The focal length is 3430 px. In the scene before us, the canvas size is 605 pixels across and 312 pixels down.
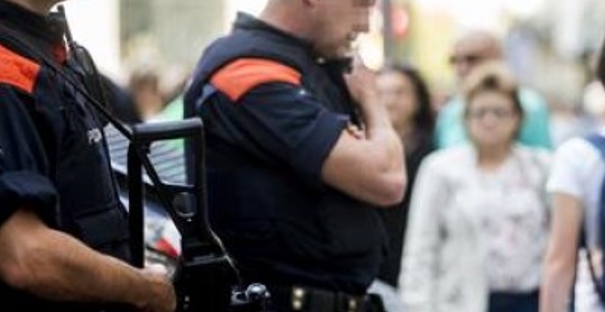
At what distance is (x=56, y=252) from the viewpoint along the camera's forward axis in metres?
6.31

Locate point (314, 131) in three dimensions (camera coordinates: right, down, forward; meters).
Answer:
(0.03, -0.06, 8.86)

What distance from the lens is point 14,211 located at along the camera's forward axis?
628 centimetres

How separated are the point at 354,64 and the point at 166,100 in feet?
44.1

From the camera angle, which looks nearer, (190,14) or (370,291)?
(370,291)

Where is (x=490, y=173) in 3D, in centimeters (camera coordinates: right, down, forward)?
(76, 7, 1392)

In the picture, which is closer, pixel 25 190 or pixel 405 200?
pixel 25 190

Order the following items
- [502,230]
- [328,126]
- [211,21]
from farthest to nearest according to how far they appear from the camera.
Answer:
[211,21], [502,230], [328,126]

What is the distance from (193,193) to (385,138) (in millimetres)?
2183

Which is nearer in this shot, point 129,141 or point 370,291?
point 129,141

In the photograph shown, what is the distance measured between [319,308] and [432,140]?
6.71m

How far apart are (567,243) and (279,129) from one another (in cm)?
192

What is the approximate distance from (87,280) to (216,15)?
49133 millimetres

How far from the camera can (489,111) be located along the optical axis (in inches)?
551

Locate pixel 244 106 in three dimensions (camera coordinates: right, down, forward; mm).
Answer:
(-151, -130, 9013)

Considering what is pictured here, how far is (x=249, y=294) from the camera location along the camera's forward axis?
7050 mm

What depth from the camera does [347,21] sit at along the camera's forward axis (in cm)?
931

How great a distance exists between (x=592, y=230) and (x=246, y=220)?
5.95 feet

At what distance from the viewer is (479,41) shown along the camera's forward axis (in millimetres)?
16707

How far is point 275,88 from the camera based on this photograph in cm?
899

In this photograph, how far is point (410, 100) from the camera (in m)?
15.6

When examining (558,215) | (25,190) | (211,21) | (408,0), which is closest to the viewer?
(25,190)

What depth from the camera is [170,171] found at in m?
9.49
